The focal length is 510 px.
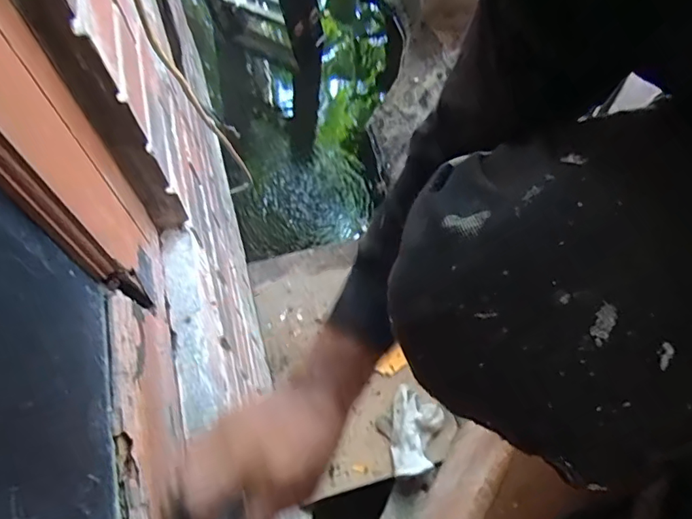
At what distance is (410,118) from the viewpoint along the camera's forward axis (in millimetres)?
1340

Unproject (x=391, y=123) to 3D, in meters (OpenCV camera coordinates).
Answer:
(0.118, -0.351, 1.328)

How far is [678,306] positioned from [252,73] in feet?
5.849

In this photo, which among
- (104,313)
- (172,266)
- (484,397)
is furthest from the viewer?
(172,266)

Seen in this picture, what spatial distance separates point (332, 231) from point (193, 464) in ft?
3.165

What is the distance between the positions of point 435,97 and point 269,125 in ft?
1.519

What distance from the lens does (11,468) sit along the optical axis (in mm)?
226

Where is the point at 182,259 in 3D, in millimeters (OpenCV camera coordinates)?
(-169, 0, 531)

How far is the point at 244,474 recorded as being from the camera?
1.179 feet

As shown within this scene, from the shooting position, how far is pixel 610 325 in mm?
184

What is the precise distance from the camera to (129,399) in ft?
1.171

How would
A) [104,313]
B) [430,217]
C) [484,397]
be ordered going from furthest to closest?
[104,313] → [430,217] → [484,397]

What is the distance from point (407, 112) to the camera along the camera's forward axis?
134.0 centimetres

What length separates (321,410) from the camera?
399 mm

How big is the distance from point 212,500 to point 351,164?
107.5 centimetres

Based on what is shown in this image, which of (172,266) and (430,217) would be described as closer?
(430,217)

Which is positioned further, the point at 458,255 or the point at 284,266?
the point at 284,266

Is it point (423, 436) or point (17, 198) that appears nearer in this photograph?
point (17, 198)

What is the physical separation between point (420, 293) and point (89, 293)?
0.834ft

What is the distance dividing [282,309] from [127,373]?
70.2cm

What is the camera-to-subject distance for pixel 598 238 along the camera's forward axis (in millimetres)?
190

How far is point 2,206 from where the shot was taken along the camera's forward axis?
0.275 meters

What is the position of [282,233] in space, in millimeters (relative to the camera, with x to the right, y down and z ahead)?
(-157, -64, 1275)
